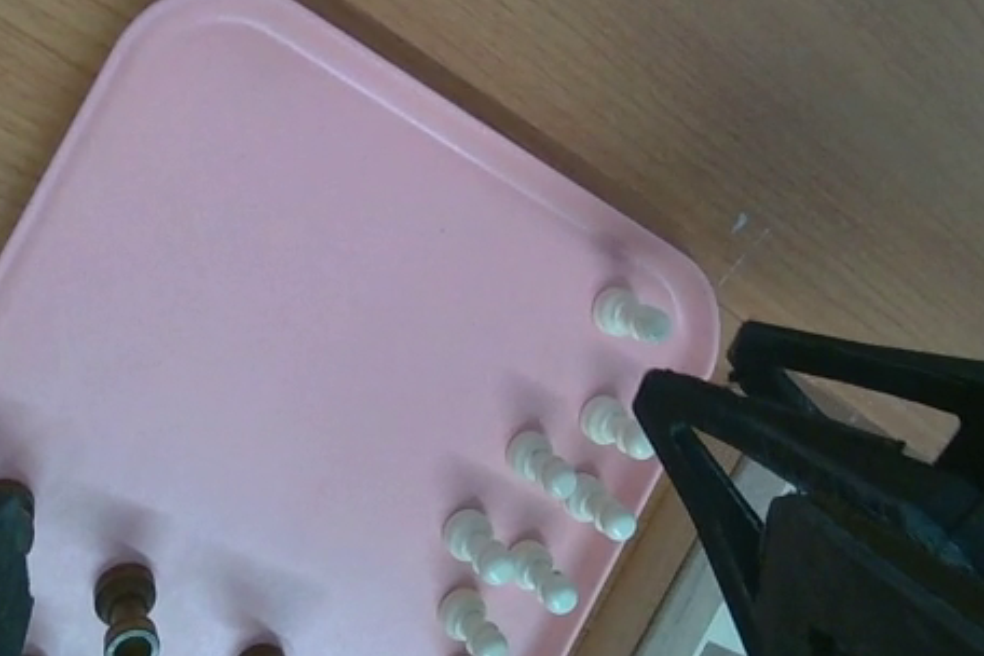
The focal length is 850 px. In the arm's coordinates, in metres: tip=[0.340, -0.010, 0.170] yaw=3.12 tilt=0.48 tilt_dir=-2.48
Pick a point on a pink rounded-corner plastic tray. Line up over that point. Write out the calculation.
Pink rounded-corner plastic tray: pixel (279, 307)
Going straight down, the gripper lands at: (193, 294)
Error right in the picture ≈ 0.024 m
Error up in the picture ≈ -0.005 m
Picture right, in the arm's axes = (cos(yaw), sin(yaw)) = (cos(3.12), sin(3.12)) = (-1.000, 0.022)
Picture up, in the arm's axes = (-sin(yaw), cos(yaw)) = (-0.022, -1.000)
Move = error right × picture right + error up × picture up = 0.024 × (-1.000, 0.022) + (-0.005) × (-0.022, -1.000) = (-0.024, 0.006) m
Target = tip + move = (0.340, -0.010) + (-0.024, 0.006) = (0.316, -0.004) m
Distance to move = √((-0.024)² + 0.006²) = 0.025 m
Lined up already (within 0.02 m)? 0.025 ≥ 0.02, so no
